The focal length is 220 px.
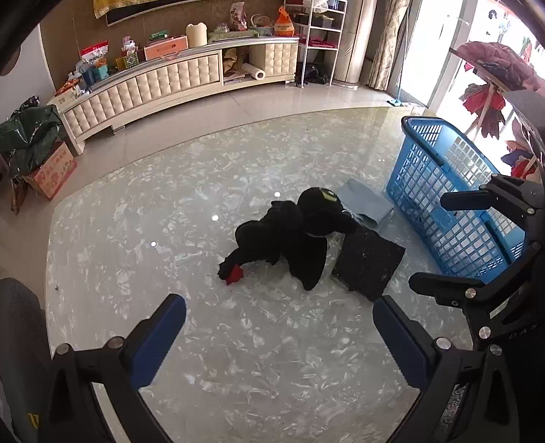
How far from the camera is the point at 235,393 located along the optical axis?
173 millimetres

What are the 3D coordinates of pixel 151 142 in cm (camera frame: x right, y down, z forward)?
(-68.7, -45.3, 106.8)

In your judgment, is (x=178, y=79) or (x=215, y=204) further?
(x=178, y=79)

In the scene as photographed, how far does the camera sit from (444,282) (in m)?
0.100

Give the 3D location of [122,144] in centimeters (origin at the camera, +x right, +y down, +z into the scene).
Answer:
(-90.7, -47.2, 106.4)

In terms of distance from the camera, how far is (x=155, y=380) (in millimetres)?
169

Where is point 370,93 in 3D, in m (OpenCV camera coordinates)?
(0.876, -1.173, 1.638)

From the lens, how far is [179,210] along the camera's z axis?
0.295m

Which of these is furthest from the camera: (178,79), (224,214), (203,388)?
(178,79)

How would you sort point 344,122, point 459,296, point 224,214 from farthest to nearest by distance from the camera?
point 344,122 → point 224,214 → point 459,296

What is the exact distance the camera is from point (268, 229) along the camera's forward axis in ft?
0.729

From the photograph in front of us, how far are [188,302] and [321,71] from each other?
1.978 meters

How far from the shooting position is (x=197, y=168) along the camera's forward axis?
1.126 ft

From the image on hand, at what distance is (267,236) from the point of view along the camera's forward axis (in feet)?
0.730

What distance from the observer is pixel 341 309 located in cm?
22.9

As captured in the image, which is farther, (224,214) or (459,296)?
(224,214)

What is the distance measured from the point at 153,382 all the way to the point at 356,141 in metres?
0.514

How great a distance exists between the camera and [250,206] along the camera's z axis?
0.304m

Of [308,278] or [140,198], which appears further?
[140,198]

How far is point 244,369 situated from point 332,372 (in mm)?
92

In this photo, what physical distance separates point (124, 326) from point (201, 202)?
0.199 metres

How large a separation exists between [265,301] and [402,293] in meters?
0.173

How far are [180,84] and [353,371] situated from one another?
61.97 inches
